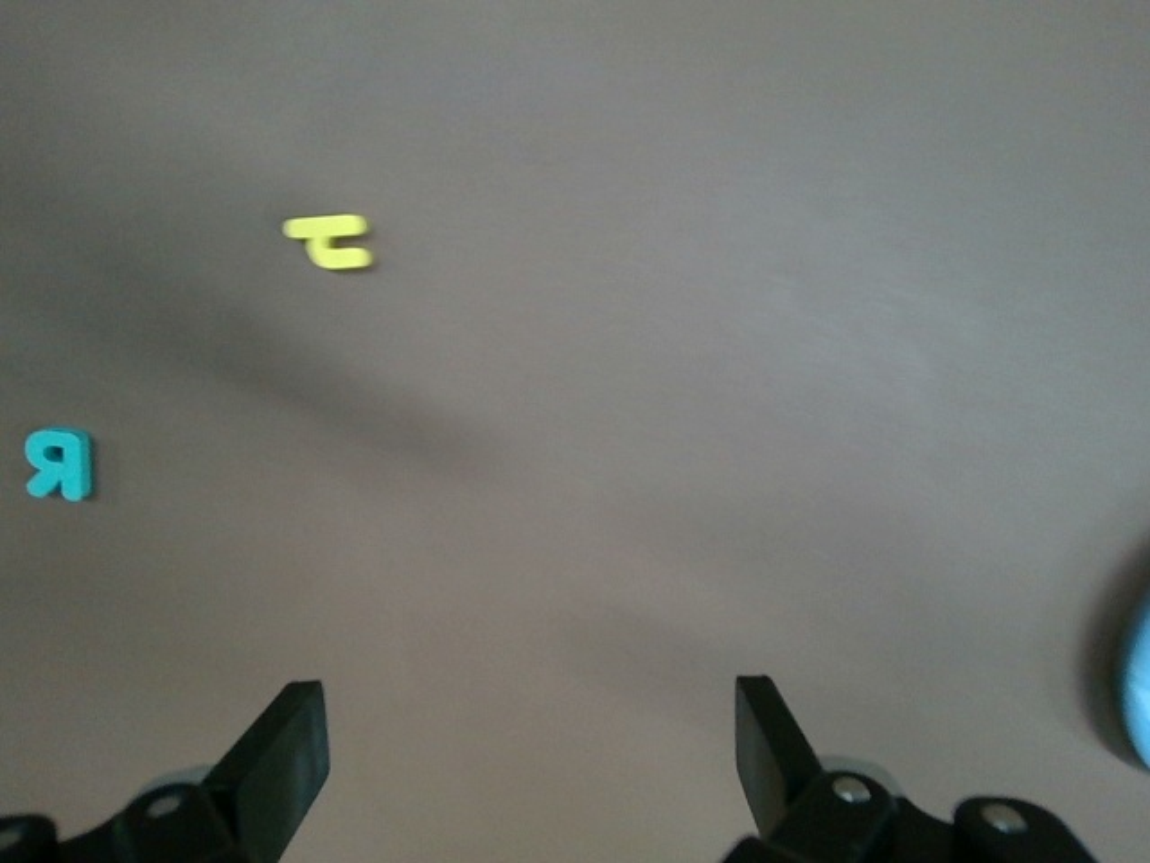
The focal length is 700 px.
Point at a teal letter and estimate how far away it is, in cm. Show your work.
Location: (58, 453)
Edge pixels: (58, 428), (58, 488)
Size in the image = 488 - 428 = 60 px
Real size ~ 3.0 cm
Distance from the camera = focal length * real size / size in the image = 700 * 3.0 / 60 = 35.0 cm
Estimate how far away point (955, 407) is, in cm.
36.1
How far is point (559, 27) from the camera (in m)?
0.307
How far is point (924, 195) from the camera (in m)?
0.334
